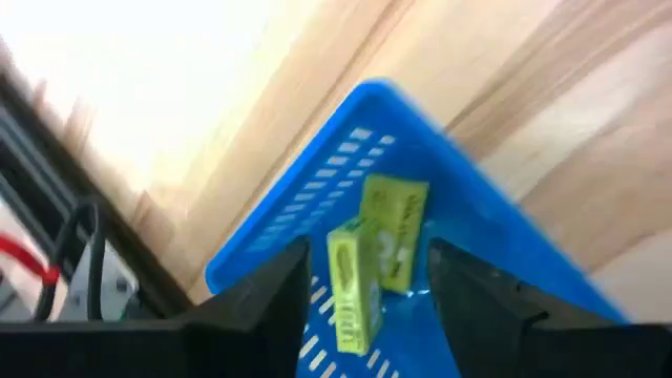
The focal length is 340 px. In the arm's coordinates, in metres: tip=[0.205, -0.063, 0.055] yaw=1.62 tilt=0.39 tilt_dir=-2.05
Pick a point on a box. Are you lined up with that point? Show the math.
Box: pixel (353, 256)
Where the gripper would land: (403, 210)
Offset right in the image ~ -0.017 m
Offset up in the image ~ -0.016 m
Image right, in the arm's axes = (cos(yaw), sin(yaw)) = (cos(1.62), sin(1.62)) = (-0.049, 0.999)
Image up, in the arm's axes = (-sin(yaw), cos(yaw)) = (-0.999, -0.049)
Move = offset right * image right + offset up * image up = -0.017 * (-0.049, 0.999) + (-0.016) * (-0.999, -0.049) = (0.017, -0.016) m
New position = tip + move = (0.205, -0.063) + (0.017, -0.016) = (0.222, -0.079) m
Length of the move = sqrt(0.017**2 + (-0.016)**2) = 0.023 m
Lined up (within 0.02 m)? 0.023 >= 0.02, so no
